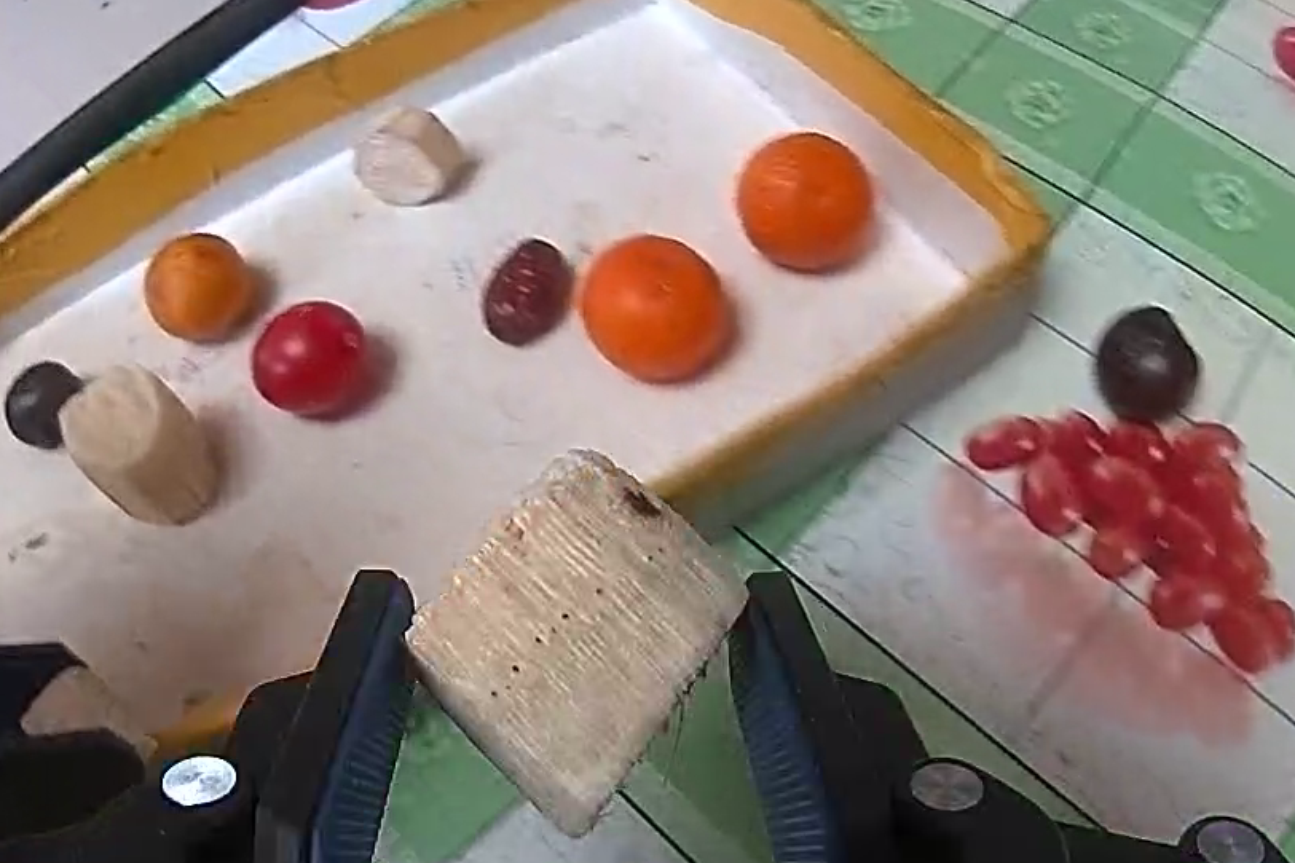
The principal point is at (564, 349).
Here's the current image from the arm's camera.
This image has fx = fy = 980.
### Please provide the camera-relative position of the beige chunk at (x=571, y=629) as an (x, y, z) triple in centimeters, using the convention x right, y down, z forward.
(0.1, 3.0, 9.9)

